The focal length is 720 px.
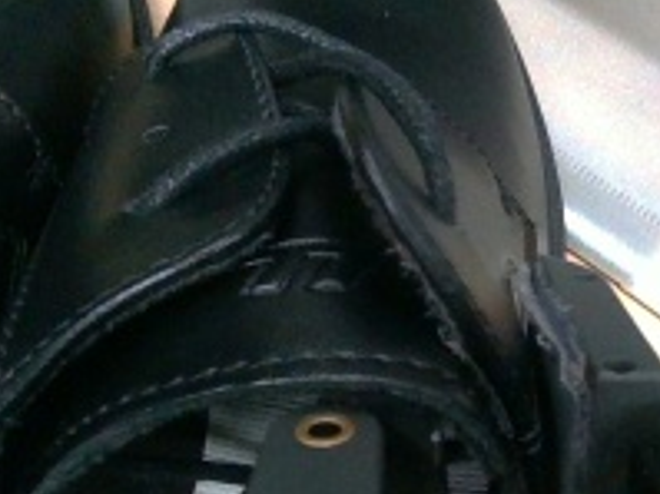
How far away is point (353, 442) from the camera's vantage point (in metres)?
0.070

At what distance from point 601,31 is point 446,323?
0.197 m

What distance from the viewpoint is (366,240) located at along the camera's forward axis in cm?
9.0

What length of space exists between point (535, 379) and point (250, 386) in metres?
0.035

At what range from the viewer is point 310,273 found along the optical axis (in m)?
0.086

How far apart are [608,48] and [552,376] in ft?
0.632

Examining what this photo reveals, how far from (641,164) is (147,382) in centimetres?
18.4

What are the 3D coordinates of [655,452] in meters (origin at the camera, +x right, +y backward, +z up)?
(0.032, -0.066, -0.020)

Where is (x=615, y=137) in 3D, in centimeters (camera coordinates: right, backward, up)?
(9.0, -22.1, 3.5)

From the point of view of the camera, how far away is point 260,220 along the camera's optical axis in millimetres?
88

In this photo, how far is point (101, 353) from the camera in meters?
0.085

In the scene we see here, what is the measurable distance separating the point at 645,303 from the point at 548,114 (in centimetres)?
6.9

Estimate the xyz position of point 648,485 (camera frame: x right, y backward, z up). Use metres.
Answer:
(0.031, -0.066, -0.023)

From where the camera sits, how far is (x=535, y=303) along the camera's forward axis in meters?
0.091

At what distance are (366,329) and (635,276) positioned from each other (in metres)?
0.140

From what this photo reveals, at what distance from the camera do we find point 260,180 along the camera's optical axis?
0.093m

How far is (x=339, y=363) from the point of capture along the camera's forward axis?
0.257 feet

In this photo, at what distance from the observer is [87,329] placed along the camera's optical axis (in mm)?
84
